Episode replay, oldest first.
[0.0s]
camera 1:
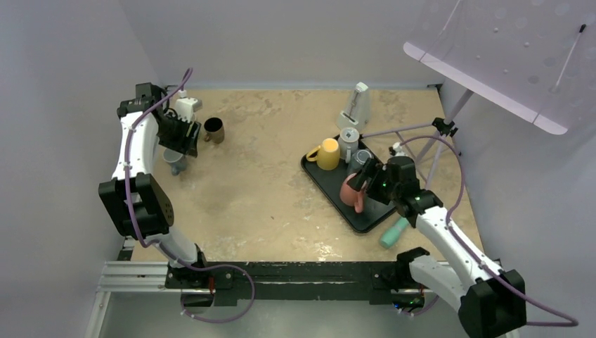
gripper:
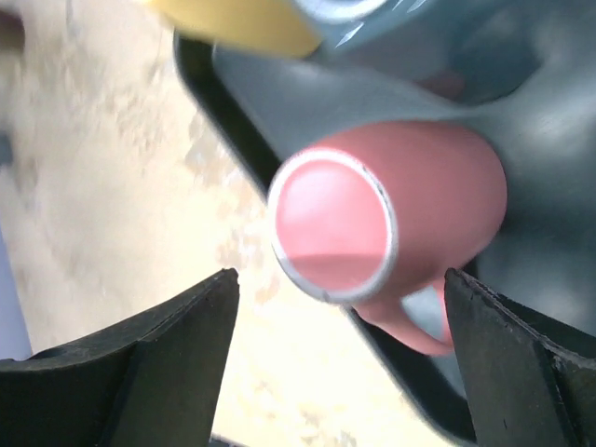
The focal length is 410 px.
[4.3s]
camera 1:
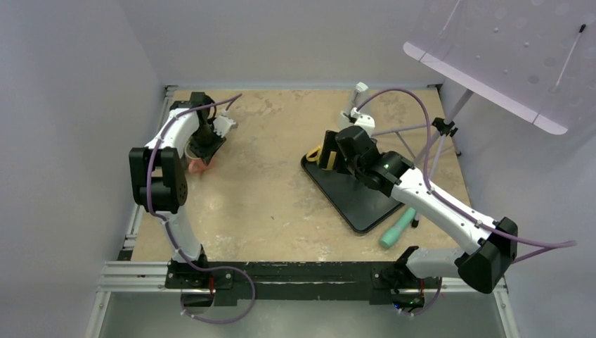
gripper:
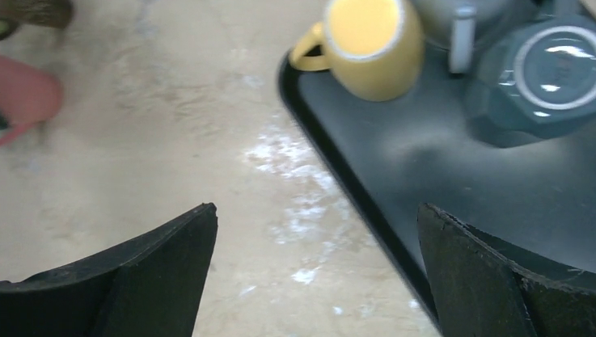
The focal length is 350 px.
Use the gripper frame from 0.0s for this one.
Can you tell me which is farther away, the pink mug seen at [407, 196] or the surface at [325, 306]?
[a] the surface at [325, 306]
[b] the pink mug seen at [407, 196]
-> a
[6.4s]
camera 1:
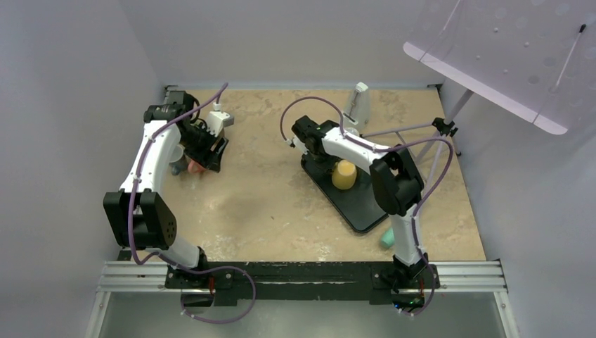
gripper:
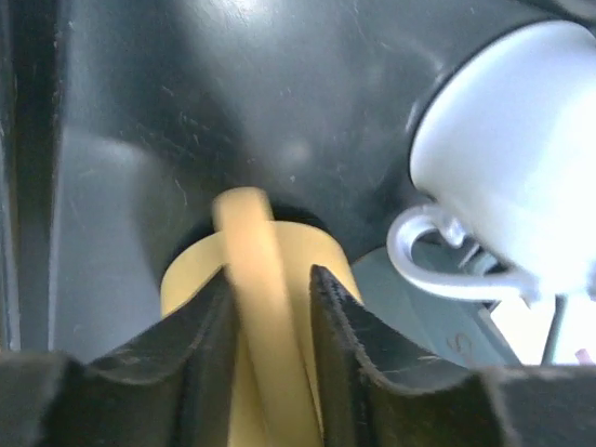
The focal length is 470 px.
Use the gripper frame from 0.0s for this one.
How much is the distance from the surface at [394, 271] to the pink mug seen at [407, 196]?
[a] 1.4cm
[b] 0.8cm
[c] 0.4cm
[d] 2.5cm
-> d
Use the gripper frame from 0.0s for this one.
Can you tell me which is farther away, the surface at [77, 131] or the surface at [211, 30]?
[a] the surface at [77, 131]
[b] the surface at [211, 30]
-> a
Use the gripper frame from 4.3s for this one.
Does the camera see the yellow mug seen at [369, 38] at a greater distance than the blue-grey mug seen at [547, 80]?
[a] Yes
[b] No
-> a
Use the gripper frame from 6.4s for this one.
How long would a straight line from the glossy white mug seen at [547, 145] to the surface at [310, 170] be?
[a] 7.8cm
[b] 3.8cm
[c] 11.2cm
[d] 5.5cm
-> a
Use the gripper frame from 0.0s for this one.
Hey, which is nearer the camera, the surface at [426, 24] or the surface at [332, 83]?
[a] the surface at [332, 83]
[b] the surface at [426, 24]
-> b
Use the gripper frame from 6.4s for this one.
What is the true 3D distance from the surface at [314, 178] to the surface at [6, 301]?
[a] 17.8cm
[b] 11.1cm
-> b
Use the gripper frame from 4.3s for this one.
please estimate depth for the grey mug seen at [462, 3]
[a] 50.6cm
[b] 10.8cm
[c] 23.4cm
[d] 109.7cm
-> c
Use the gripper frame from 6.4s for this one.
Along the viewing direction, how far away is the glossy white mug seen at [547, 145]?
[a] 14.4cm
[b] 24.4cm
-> a
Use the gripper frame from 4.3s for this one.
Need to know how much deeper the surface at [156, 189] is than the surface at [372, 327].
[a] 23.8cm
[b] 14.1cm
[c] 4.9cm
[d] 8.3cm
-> d
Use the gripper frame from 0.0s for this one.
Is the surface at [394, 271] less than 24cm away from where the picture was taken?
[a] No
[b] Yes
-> b
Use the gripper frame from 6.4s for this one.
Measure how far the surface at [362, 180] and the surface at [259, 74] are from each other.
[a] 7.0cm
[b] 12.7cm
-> a
